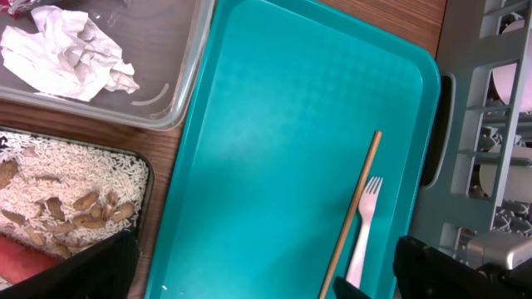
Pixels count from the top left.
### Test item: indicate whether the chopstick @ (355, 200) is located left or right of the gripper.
right

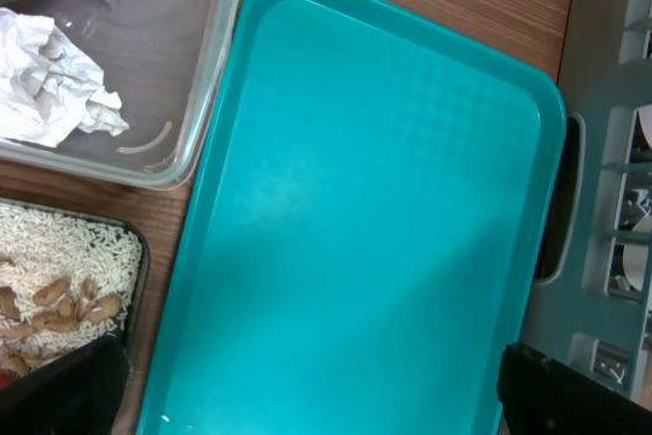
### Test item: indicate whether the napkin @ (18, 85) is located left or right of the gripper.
left

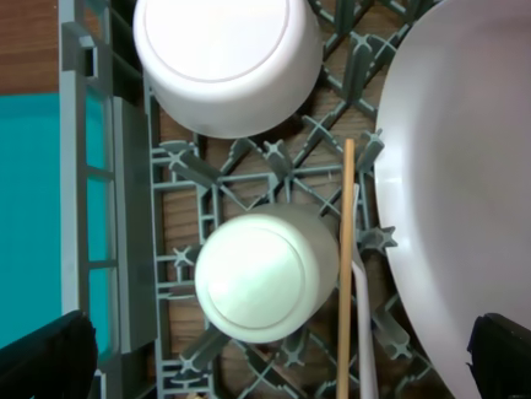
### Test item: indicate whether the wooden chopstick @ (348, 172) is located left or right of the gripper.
right

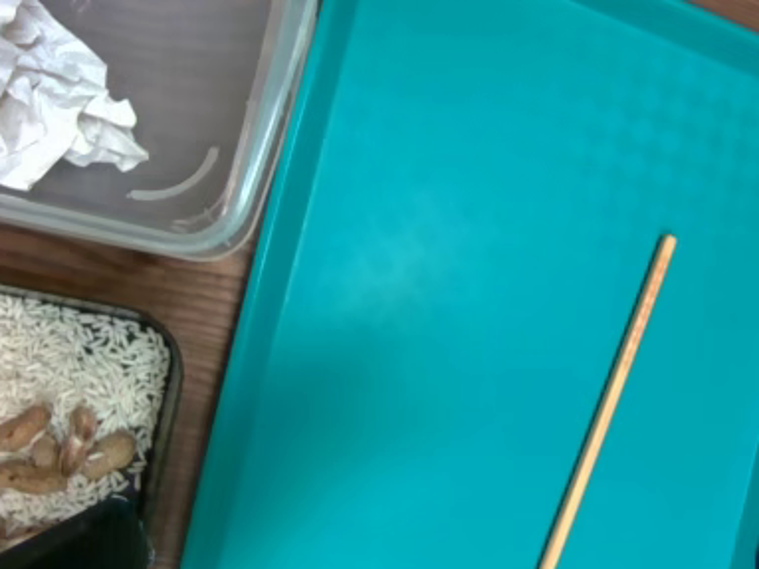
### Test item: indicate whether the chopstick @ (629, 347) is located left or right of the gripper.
right

